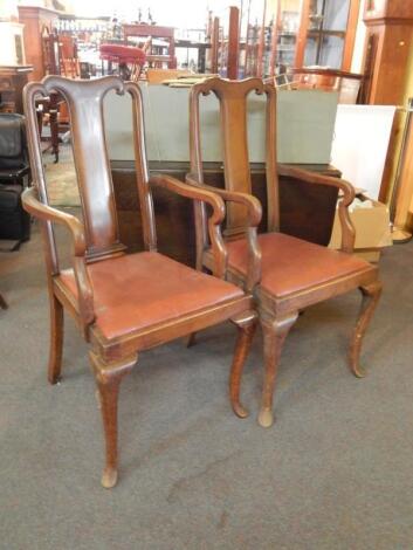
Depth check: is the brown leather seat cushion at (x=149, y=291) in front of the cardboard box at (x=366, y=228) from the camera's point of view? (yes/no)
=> Yes
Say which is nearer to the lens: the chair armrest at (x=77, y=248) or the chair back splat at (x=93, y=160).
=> The chair armrest
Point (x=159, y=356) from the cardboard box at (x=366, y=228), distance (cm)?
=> 119 centimetres
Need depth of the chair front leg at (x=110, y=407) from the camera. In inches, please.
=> 66 inches
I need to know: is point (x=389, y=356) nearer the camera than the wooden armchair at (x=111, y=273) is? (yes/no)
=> No
